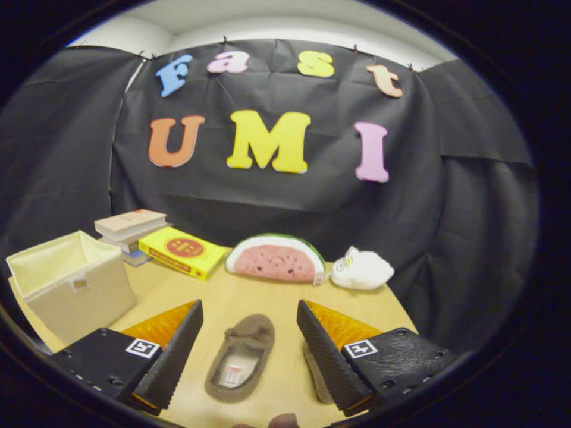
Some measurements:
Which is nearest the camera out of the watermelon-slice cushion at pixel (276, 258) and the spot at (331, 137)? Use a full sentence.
Looking at the watermelon-slice cushion at pixel (276, 258) and the spot at (331, 137), the camera sits closer to the watermelon-slice cushion at pixel (276, 258).

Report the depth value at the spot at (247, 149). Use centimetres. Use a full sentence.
The range from the camera to the spot at (247, 149) is 78.1 cm.

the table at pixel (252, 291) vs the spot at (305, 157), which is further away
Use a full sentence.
Given the table at pixel (252, 291) and the spot at (305, 157), the farther one from the lens is the spot at (305, 157).

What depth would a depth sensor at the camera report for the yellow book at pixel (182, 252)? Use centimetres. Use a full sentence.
From the look of it, the yellow book at pixel (182, 252) is 50.7 cm from the camera.

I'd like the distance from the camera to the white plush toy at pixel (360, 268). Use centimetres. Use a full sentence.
In this image, the depth of the white plush toy at pixel (360, 268) is roughly 51.2 cm.

